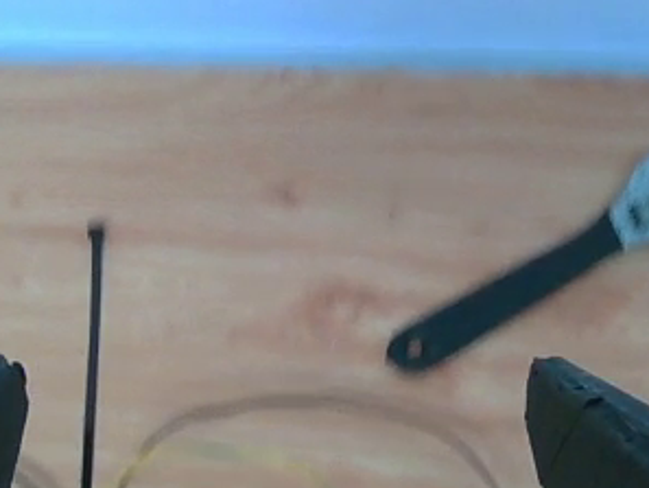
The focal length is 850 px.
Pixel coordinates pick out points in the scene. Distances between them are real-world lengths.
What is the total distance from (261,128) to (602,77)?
191mm

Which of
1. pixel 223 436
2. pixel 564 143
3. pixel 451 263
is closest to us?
pixel 223 436

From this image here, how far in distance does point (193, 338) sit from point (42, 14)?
23.4 cm

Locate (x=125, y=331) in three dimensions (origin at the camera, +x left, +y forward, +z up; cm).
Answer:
(10.0, 42.0, -4.4)

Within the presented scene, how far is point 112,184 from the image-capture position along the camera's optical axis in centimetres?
46.4

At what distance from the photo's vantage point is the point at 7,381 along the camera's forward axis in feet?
0.458

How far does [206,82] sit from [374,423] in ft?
0.741

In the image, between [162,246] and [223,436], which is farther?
[162,246]

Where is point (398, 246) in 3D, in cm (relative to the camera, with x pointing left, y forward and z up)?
(-3.7, 43.6, -0.1)

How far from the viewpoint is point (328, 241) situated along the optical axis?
0.439m

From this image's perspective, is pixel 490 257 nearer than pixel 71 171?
Yes

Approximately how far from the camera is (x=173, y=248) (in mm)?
442

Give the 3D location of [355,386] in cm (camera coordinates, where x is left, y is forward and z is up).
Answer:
(-1.4, 40.0, -6.7)

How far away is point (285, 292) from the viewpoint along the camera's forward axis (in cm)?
42.6

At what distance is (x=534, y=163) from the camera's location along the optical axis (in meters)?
0.457

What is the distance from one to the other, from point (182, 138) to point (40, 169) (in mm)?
82

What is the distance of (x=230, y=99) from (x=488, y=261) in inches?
6.86

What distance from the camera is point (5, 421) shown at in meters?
0.138

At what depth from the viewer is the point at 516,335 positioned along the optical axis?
409 mm

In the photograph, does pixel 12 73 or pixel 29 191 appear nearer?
pixel 29 191

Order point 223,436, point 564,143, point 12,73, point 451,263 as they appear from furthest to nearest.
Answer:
point 12,73 > point 564,143 > point 451,263 > point 223,436

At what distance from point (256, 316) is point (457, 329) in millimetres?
98

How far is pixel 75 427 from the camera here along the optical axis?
396 mm
